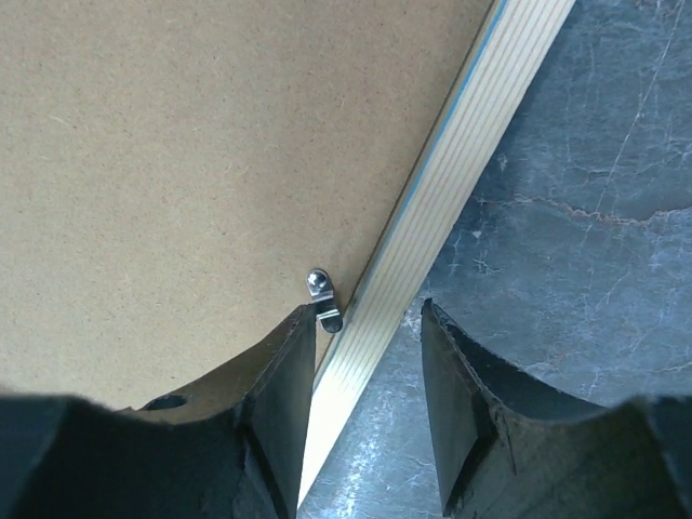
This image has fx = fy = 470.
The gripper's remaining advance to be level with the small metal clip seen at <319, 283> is 12 mm.
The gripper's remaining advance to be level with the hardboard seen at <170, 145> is 37 mm.
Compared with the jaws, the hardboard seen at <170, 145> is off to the left.
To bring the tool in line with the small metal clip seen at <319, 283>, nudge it left.
